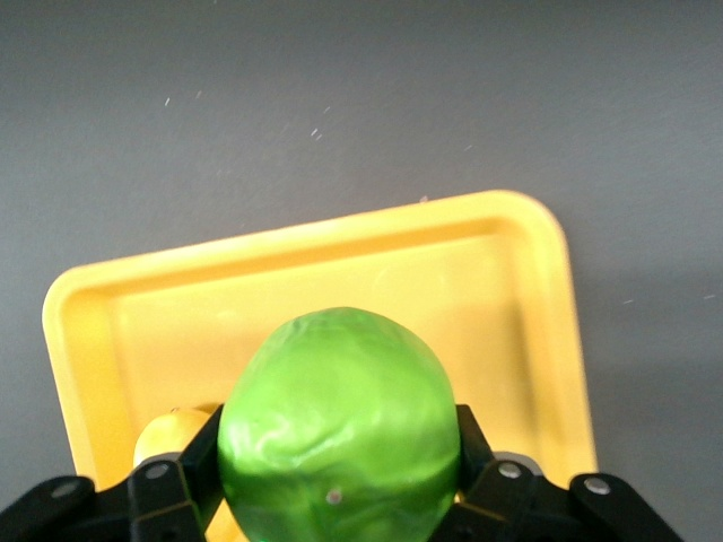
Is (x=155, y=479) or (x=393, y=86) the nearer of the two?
(x=155, y=479)

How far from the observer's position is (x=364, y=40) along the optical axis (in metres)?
0.27

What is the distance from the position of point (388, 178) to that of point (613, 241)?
139 mm

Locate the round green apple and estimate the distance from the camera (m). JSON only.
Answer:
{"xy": [339, 428], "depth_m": 0.109}

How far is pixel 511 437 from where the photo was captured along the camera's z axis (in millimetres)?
269

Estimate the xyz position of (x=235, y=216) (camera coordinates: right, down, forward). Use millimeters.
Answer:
(-85, -37, 286)

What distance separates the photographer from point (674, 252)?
0.25 meters

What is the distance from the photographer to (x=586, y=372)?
265mm

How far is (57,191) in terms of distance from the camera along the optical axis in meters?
0.30

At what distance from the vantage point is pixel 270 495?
0.11 metres

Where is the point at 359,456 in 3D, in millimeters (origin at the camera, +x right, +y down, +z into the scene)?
(-1, 46, 108)

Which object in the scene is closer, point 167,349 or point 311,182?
point 311,182

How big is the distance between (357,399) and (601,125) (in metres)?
0.23

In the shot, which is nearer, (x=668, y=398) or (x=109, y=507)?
(x=109, y=507)

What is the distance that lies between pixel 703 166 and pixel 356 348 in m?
0.24

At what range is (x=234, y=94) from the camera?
0.28 m

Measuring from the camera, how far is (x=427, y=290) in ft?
0.89

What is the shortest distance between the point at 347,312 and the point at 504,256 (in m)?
0.15
